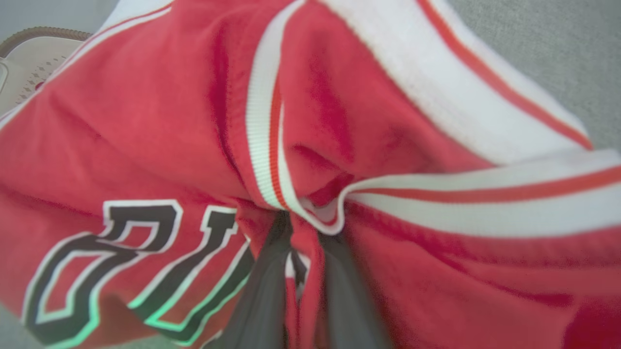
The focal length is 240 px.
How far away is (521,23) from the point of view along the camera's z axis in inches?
4.37

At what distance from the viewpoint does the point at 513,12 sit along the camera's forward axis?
0.112m

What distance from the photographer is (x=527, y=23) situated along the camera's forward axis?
0.365 ft

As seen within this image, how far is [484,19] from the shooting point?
11.2 centimetres

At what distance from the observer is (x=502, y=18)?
112 millimetres

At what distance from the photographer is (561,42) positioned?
0.109 meters
